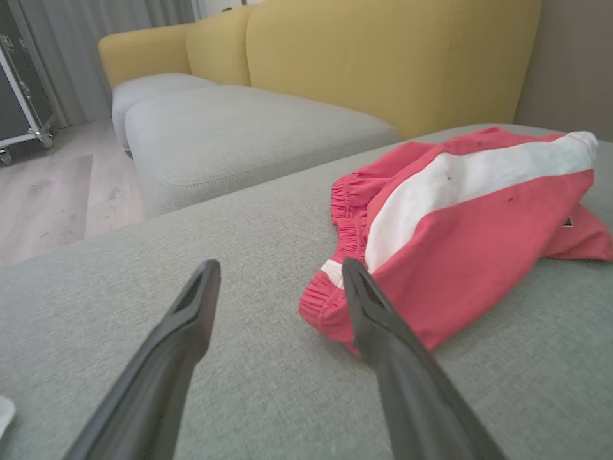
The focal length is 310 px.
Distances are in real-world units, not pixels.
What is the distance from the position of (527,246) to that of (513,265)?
0.019 m

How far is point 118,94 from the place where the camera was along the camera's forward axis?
173.2 centimetres

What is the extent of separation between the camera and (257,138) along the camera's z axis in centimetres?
63.9

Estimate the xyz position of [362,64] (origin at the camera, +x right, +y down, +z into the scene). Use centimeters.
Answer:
(14.5, -43.4, 84.4)

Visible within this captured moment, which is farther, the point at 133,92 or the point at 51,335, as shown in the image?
the point at 133,92

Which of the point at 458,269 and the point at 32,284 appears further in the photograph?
the point at 32,284

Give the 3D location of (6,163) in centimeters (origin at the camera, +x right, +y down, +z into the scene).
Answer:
(-198.7, -45.1, 187.2)

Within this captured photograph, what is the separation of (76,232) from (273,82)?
3.206ft

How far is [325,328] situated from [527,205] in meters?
0.171

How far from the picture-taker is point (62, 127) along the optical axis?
9.018ft

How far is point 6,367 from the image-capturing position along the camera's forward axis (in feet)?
0.568

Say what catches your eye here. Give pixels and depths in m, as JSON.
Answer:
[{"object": "garment", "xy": [477, 218], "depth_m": 0.222}]

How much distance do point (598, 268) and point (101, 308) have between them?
0.361m

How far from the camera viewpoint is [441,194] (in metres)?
0.198

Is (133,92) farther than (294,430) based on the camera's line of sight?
Yes

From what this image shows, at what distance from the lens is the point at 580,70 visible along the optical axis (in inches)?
28.38

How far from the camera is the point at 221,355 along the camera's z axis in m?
0.177

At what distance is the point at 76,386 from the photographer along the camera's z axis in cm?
16.2
